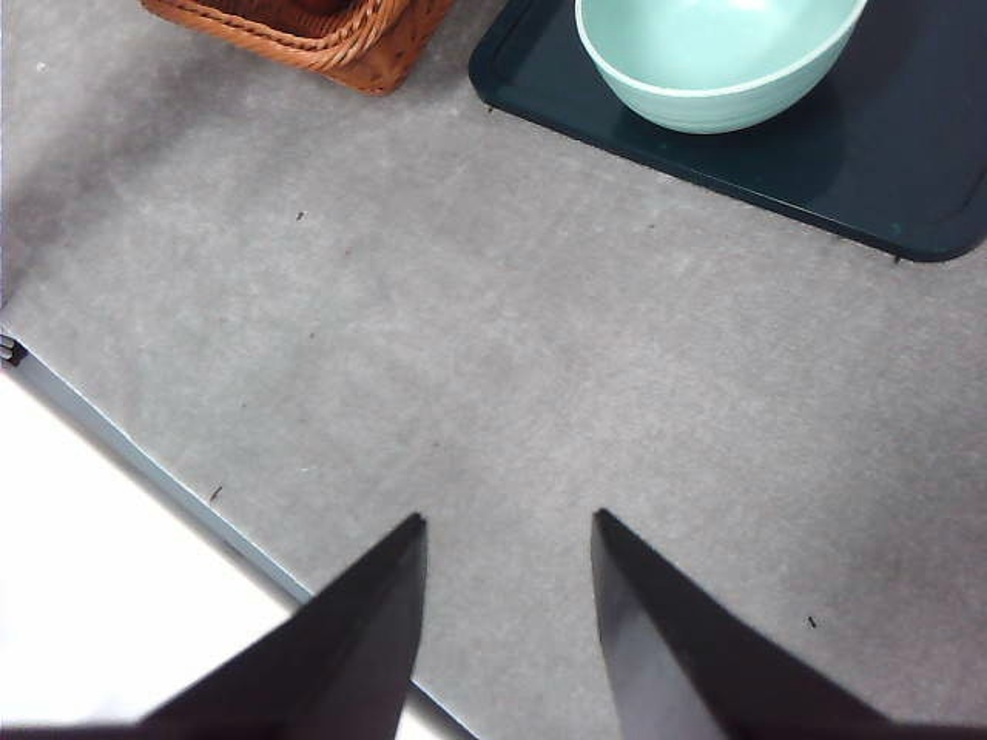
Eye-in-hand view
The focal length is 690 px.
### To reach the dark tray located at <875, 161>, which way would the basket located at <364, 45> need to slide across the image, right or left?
right

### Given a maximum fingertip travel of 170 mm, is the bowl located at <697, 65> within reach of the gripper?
no

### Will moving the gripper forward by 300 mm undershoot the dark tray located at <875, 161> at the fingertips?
no

